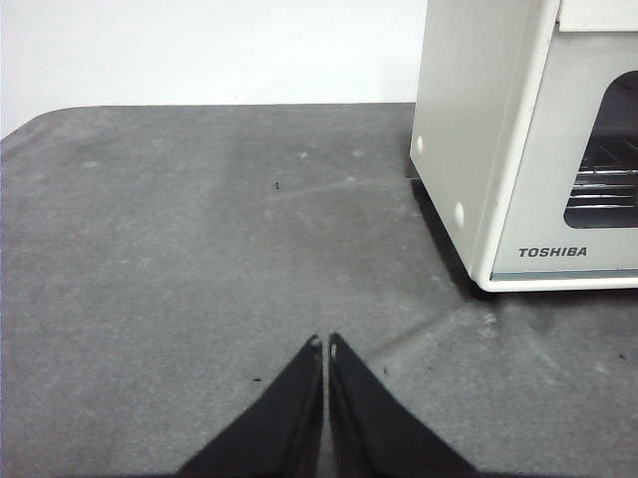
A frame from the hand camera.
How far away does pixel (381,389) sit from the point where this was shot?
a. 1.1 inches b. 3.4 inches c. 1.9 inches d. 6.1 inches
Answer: b
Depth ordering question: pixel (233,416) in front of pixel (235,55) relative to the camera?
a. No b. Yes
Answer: b
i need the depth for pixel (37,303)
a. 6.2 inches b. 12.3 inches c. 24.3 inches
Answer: b
